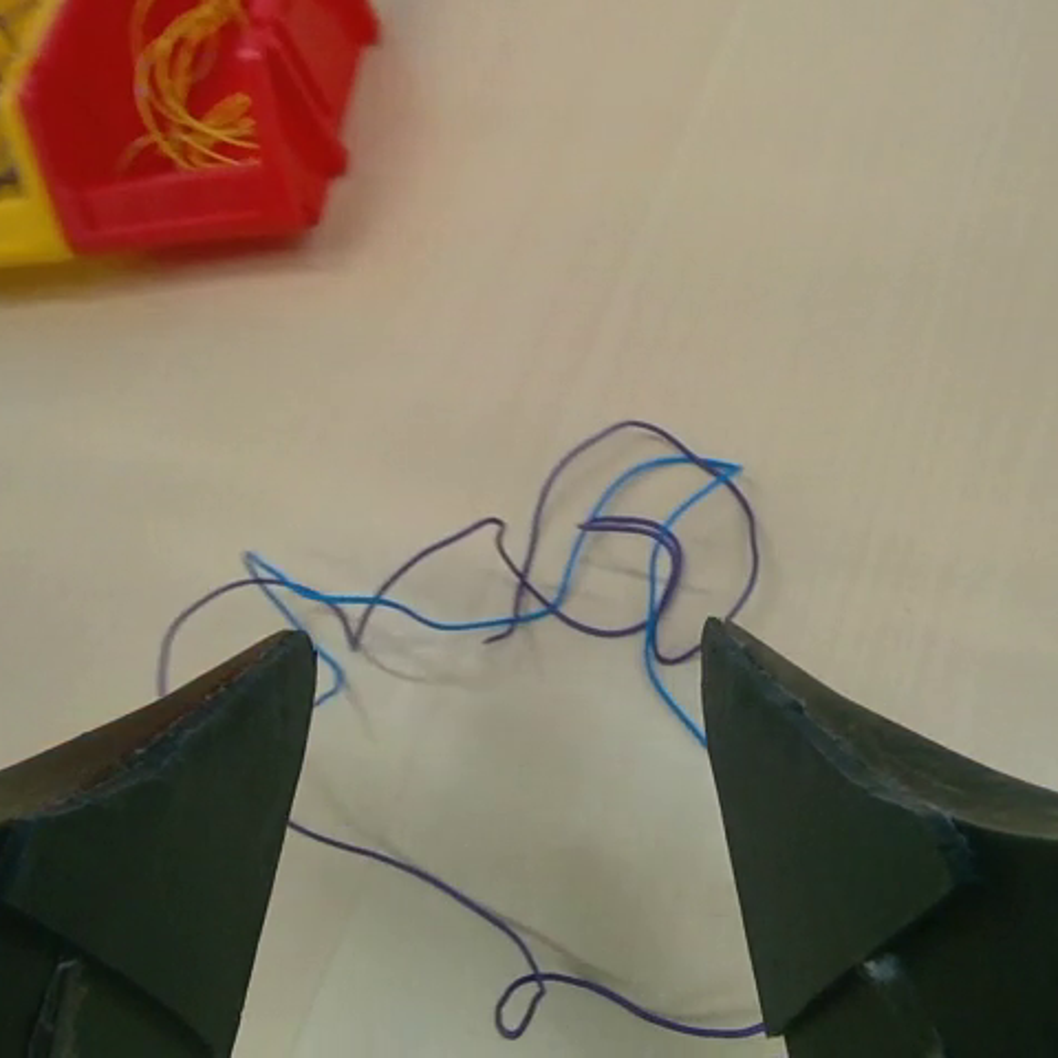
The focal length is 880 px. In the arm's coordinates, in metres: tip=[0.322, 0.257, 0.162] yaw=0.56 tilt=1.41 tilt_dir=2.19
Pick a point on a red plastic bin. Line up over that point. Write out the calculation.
Red plastic bin: at (294, 56)
Going straight down, the gripper lands at: (655, 812)
Gap right in the image ≈ -0.112 m
Gap up in the image ≈ 0.297 m
Image right, in the arm's axes = (cos(yaw), sin(yaw)) = (cos(0.56), sin(0.56)) = (0.847, 0.531)
Image up, in the arm's axes = (-sin(yaw), cos(yaw)) = (-0.531, 0.847)
Move = gap right × image right + gap up × image up = -0.112 × (0.847, 0.531) + 0.297 × (-0.531, 0.847) = (-0.253, 0.192) m
Target = tip + move = (0.322, 0.257) + (-0.253, 0.192) = (0.069, 0.449) m
Length of the move = √((-0.253)² + 0.192²) = 0.318 m
Already lined up (within 0.02 m)? 0.318 ≥ 0.02, so no
